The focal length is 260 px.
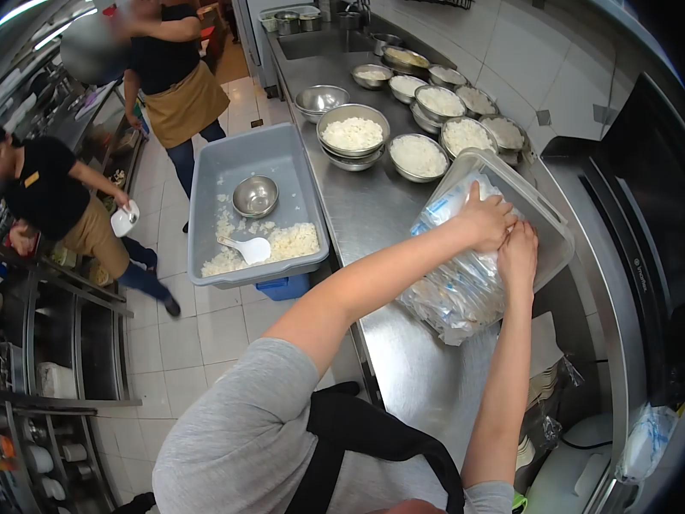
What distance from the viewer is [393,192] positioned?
26.52 inches

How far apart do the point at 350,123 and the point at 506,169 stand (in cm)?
44.2

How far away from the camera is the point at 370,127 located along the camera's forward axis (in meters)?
0.604

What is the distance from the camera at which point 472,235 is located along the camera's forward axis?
330mm

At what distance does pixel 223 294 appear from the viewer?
4.509 feet

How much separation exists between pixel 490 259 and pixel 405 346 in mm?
262

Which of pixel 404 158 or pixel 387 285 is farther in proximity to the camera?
pixel 404 158

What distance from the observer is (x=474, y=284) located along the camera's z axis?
1.254 ft

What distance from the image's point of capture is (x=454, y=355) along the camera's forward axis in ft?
1.669

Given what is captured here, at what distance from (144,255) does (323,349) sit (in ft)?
5.358

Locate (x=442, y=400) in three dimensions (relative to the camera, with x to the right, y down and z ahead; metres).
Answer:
(0.217, 0.297, 0.466)

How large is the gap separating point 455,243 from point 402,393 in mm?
328

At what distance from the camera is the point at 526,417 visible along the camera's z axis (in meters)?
0.449

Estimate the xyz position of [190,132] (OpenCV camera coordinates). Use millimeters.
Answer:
(-802, -682, 1128)

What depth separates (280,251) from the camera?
757 mm

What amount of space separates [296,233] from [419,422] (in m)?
0.619

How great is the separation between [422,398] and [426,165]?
1.819 ft

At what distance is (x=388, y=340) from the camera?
1.714 ft

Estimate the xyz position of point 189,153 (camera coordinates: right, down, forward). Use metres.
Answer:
(-0.839, -0.591, 1.210)

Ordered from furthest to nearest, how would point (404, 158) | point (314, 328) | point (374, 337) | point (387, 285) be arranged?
point (404, 158)
point (374, 337)
point (387, 285)
point (314, 328)

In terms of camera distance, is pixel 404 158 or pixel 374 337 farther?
pixel 404 158

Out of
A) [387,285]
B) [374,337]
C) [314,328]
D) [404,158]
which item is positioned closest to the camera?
[314,328]
